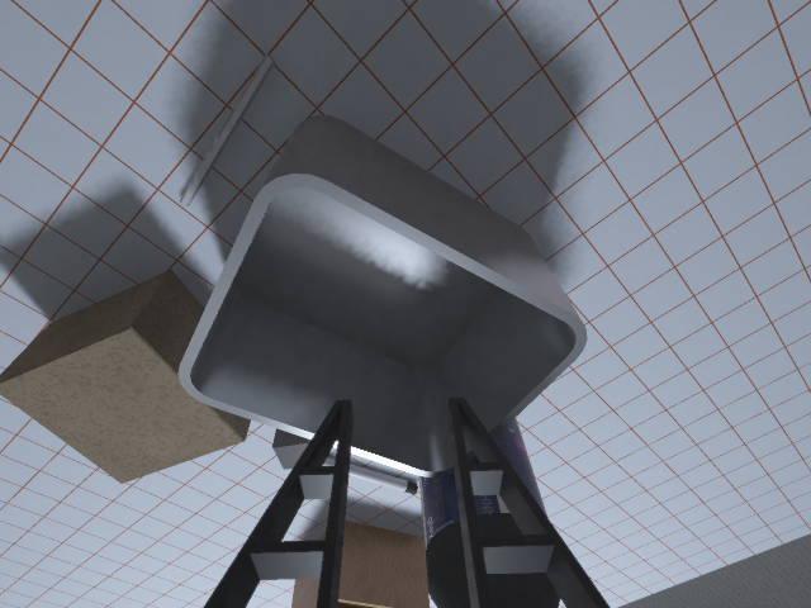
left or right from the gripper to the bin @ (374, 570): Left.
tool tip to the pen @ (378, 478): 27.7 cm.
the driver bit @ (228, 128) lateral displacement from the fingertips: Left 7.6 cm.
